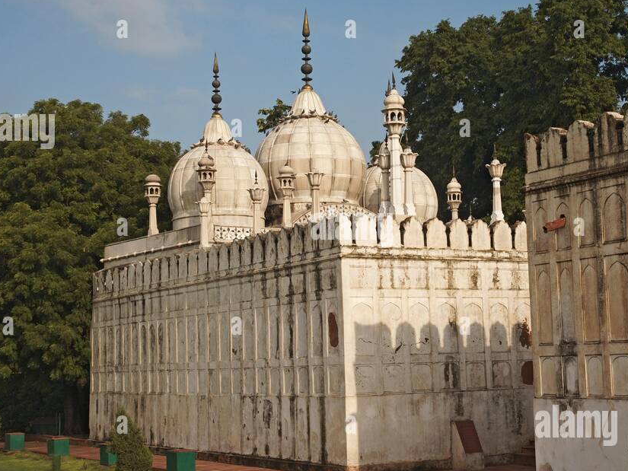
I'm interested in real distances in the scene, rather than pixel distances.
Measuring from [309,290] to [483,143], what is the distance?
89.7 feet

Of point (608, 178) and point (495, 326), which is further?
point (495, 326)

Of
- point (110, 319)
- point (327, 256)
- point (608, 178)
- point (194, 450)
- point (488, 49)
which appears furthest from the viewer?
point (488, 49)

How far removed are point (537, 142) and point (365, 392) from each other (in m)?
8.86

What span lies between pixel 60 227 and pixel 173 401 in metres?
10.8

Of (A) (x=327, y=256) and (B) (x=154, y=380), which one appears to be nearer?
(A) (x=327, y=256)

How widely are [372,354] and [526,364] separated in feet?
16.3

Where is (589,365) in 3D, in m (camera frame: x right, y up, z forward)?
(4.70, -2.22, 17.71)

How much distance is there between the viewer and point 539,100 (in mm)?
46782

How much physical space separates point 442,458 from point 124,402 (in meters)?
15.1

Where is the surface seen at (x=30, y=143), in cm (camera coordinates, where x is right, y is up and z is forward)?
(-1151, 373, 4312)

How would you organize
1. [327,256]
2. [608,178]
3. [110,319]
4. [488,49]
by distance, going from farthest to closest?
[488,49] → [110,319] → [327,256] → [608,178]

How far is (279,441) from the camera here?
2813 cm

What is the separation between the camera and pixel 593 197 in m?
17.8

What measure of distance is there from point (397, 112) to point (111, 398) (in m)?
16.0

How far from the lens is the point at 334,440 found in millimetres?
25687

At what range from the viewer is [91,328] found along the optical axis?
133 feet

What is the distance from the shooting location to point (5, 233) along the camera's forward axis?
39705mm

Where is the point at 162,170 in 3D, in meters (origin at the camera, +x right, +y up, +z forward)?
(-6.92, 2.95, 48.38)

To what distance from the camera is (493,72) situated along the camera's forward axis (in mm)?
53850

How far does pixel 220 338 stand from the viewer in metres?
31.6

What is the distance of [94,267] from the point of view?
41851 mm
